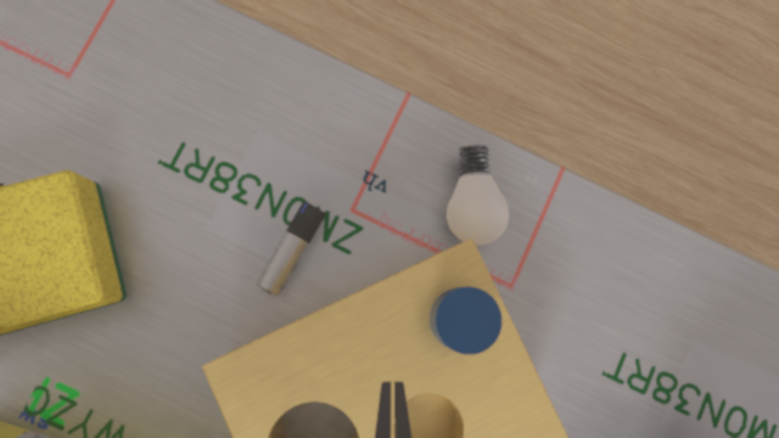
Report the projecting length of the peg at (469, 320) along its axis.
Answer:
1.8 centimetres
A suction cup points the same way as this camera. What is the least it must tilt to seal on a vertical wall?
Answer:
82°
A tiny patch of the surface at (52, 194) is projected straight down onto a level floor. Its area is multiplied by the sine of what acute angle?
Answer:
90°
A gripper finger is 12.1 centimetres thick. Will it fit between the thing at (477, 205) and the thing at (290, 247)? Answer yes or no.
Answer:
No
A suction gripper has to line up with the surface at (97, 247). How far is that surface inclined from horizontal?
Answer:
90°
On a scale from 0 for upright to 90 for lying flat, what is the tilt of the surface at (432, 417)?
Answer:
90°
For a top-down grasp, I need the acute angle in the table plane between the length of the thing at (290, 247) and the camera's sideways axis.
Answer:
61°
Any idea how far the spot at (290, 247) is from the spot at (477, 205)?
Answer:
9.9 centimetres
